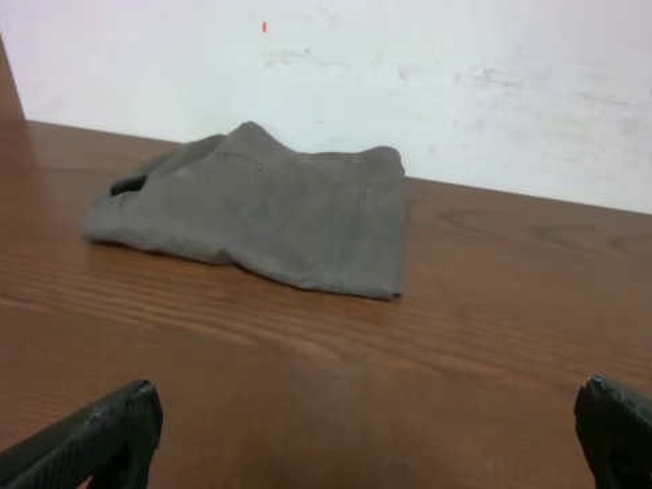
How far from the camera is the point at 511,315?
374 mm

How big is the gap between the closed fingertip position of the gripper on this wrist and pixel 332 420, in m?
0.202

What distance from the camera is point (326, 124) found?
590 mm

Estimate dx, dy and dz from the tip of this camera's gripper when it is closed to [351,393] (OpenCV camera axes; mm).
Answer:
(9, 67, 204)

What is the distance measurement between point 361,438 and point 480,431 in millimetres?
78

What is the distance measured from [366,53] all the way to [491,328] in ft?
1.186

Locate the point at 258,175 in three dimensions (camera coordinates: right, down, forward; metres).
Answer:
(-0.072, -0.075, 0.493)

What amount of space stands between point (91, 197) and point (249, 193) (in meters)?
0.176

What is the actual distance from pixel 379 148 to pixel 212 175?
0.705 feet

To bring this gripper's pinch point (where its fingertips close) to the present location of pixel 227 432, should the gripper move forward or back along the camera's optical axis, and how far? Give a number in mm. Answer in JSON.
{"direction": "forward", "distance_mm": 177}

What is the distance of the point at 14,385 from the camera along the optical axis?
0.294m

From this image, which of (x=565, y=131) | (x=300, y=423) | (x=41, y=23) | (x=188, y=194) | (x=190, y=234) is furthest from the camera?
(x=41, y=23)

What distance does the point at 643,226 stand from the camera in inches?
21.00

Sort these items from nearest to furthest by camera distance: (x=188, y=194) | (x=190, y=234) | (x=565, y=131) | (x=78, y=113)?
(x=190, y=234) → (x=188, y=194) → (x=565, y=131) → (x=78, y=113)

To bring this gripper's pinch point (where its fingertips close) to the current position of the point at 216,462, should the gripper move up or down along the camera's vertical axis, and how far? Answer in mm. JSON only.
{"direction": "down", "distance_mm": 89}

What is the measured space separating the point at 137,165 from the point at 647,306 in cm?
59.6

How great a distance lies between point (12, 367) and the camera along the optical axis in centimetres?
30.6

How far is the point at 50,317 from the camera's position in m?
0.346

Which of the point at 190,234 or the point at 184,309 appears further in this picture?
the point at 190,234

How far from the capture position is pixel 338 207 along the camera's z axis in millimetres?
453

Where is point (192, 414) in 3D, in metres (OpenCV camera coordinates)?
(-0.082, 0.105, 0.281)

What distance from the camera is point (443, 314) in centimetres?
37.1

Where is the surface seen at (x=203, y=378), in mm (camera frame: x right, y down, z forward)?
(-81, 90, 304)

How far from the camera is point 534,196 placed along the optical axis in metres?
0.585

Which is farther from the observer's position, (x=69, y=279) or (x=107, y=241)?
(x=107, y=241)

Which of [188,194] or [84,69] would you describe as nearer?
[188,194]

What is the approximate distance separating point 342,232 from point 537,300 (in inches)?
7.61
